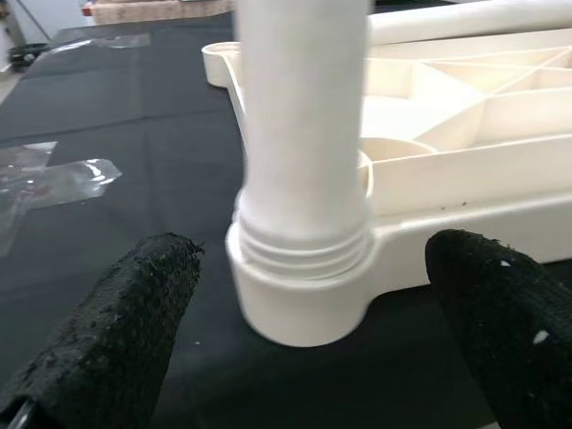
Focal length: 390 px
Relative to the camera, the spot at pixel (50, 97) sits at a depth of 0.413 m.
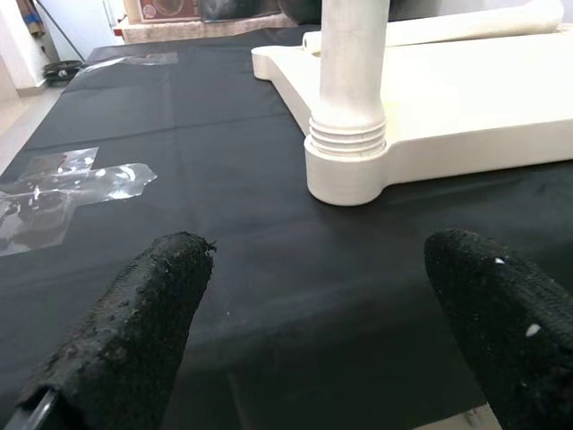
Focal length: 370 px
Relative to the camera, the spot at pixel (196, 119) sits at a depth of 0.394 m.
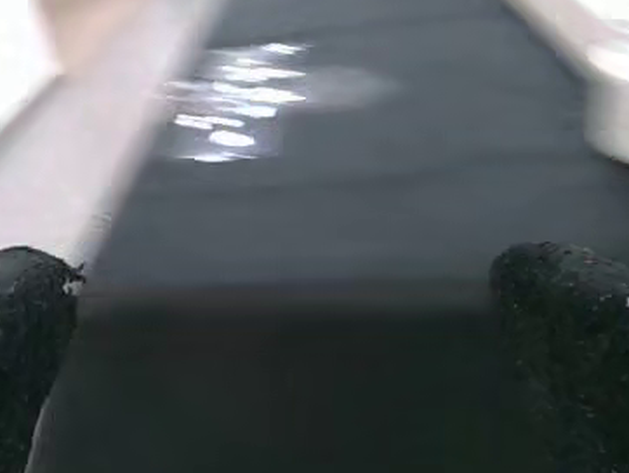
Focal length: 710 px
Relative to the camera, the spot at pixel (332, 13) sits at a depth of 0.513 m.
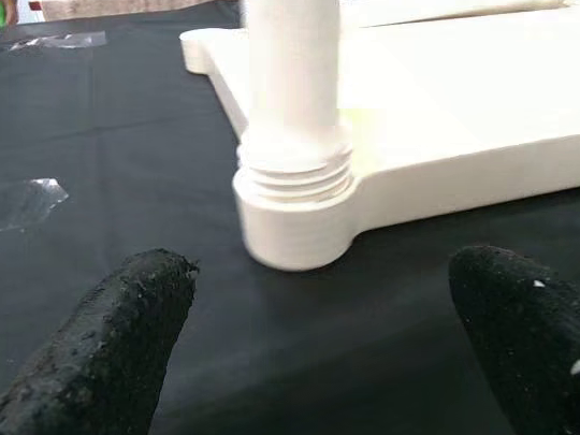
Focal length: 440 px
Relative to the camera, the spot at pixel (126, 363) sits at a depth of 0.066 m.
